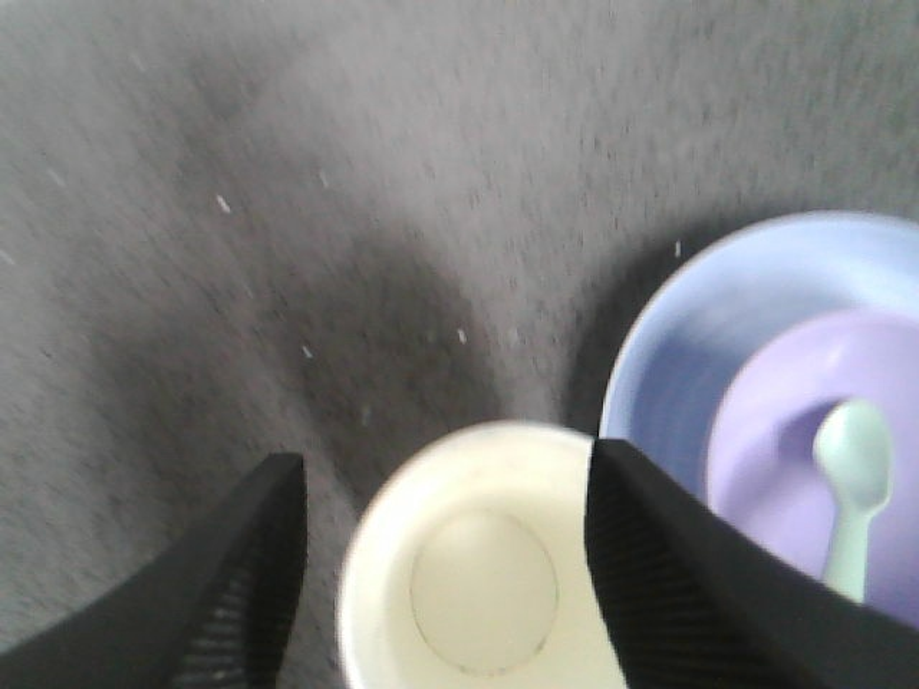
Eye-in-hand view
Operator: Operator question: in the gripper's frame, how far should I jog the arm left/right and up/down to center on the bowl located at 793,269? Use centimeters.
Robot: right 15.0, down 2.5
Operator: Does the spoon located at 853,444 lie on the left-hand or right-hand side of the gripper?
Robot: right
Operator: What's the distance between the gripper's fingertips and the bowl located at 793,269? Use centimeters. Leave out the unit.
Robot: 24.3
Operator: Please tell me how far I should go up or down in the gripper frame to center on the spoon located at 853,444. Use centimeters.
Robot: down 8.2
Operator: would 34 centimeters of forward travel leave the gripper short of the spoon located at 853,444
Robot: Nope.
